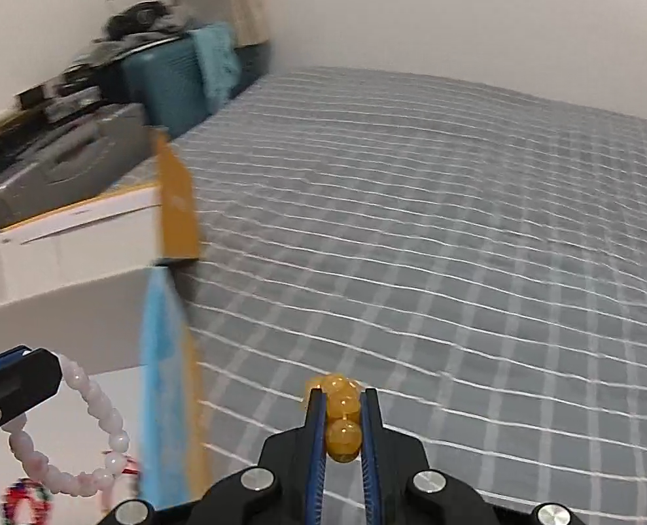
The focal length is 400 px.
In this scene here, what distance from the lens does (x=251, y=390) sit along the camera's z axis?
35.7cm

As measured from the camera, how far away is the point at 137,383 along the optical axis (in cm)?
36.6

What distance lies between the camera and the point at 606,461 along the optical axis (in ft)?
0.830

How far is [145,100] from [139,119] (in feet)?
0.208

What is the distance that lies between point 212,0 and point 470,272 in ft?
3.867

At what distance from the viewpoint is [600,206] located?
59.6 cm

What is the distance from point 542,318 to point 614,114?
81.6 cm

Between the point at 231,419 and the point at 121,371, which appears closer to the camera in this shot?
the point at 231,419

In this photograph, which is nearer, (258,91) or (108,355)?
(108,355)

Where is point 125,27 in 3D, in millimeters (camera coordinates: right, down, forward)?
(-549, -661, 877)

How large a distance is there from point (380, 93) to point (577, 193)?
57.4 cm

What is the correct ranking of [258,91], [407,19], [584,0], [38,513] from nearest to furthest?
[38,513] < [584,0] < [407,19] < [258,91]

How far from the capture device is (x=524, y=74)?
92.8cm

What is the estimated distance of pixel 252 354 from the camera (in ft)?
1.289

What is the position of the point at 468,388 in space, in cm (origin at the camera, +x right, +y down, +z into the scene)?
(13.3, 11.5, 34.1)

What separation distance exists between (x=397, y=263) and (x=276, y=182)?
31.3 cm

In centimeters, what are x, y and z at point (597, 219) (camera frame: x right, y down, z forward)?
(46.0, -8.5, 56.8)

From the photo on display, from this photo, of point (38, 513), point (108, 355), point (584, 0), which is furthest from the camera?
point (584, 0)

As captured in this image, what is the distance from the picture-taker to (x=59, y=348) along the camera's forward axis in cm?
34.3

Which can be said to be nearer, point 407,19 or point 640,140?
point 640,140

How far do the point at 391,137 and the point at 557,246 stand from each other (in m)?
0.454

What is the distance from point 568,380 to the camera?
333 mm

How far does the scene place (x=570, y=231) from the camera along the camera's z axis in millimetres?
542
